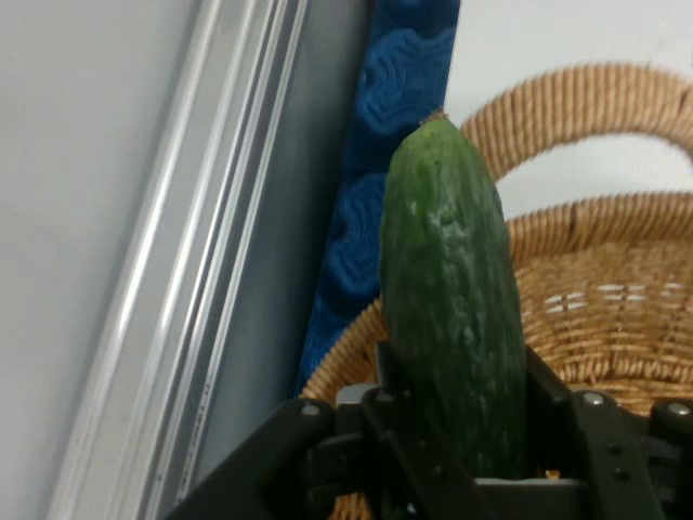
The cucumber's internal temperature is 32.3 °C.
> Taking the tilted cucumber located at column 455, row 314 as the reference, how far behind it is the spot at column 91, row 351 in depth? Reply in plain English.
Close to 11 inches.
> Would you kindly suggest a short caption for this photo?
Gripper holding a cucumber over a basket
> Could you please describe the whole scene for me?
A black gripper is holding a dark green cucumber above a woven wicker basket with a looped handle. A strip of shiny blue patterned material lies behind it on a white surface. Along the left side there is a grey, metallic-looking ridged edge.
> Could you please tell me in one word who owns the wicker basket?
Unknown
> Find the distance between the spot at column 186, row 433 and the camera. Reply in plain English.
Somewhere near 16 inches.
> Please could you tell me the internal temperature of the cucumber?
The cucumber's internal temperature is 32.3 °C.
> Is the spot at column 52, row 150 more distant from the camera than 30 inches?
no
